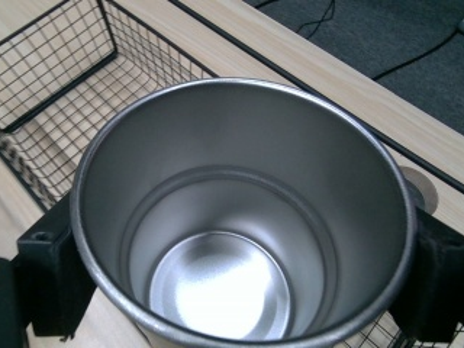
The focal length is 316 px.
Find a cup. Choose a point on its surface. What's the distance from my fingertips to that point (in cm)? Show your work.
Where the fingertips would meet: pixel (221, 192), depth ≈ 11.2 cm
Cup: pixel (245, 217), depth ≈ 13.3 cm
Forward = object depth - fingertip depth = 13.3 - 11.2 = 2.1 cm
Right of the fingertips ≈ 1.2 cm
Down from the fingertips ≈ 1.2 cm
Straight-line distance = √(forward² + right² + down²) = √(2.1² + 1.2² + 1.2²) = 2.7 cm
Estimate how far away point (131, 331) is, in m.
0.23
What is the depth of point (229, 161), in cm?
11.6
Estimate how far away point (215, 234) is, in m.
0.14
